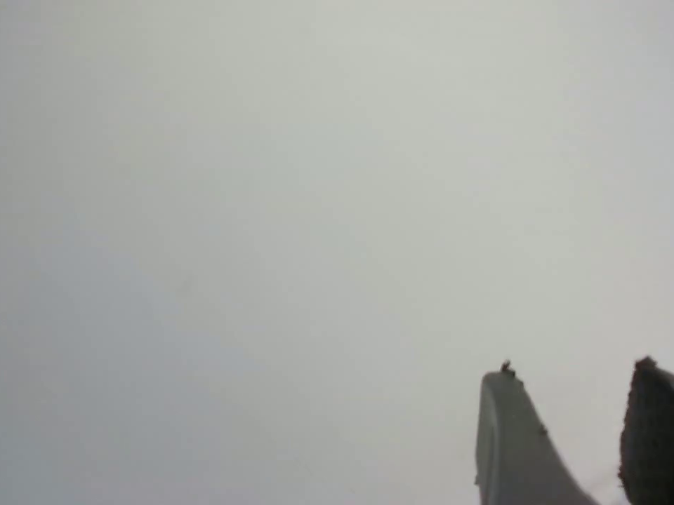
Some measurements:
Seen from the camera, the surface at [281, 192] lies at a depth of 45.5 cm.
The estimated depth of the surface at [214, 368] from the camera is 45.6 cm.
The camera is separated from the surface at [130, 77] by 43.2 cm.
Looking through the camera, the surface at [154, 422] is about 45.3 cm away.
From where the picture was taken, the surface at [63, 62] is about 42.4 cm away.
